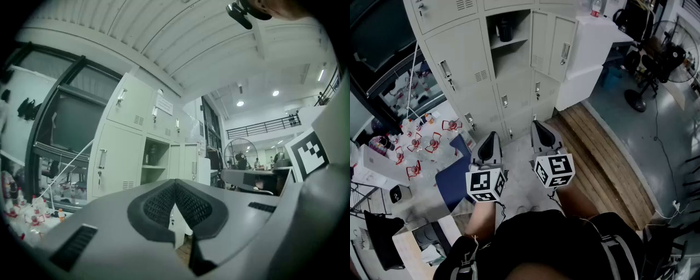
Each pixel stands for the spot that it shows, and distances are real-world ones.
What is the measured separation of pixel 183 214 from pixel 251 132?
7.270 metres

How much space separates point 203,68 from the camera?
1.333m

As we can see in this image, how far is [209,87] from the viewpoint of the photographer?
1.521 metres

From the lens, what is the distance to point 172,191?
0.095 meters

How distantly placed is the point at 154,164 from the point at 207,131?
324.3 centimetres

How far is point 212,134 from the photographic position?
4117mm

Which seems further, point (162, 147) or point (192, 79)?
point (192, 79)

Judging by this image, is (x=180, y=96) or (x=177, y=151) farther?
(x=180, y=96)

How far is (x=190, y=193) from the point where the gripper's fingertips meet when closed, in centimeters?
3.4

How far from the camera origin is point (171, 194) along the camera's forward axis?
9.4 centimetres

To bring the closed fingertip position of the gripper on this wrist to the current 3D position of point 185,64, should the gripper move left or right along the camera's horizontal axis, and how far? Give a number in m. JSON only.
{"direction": "right", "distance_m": 0.194}

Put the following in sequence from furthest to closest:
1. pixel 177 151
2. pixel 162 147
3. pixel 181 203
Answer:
1. pixel 162 147
2. pixel 177 151
3. pixel 181 203

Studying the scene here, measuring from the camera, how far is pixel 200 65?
127.8cm

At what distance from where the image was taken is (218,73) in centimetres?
129.8

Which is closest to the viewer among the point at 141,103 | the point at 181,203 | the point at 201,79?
the point at 181,203

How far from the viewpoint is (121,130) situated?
0.477 m

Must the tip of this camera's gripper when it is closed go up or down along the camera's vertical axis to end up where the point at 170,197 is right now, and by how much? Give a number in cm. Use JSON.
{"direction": "down", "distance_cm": 2.1}

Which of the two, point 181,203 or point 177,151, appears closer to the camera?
point 181,203

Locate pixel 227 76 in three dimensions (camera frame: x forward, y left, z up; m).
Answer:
(1.207, -1.020, 1.211)

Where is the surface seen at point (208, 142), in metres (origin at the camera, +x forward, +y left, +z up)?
(3.387, -1.416, -0.134)

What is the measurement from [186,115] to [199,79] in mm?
1235

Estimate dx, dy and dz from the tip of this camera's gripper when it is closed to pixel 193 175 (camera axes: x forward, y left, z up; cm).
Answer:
(53.0, -14.8, -24.8)

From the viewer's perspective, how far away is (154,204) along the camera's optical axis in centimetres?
6.6

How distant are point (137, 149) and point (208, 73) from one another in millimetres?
2002

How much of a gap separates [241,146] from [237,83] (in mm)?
4348

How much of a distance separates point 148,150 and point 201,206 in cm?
71.8

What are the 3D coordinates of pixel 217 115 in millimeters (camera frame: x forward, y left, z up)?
(6089, -3365, 1951)
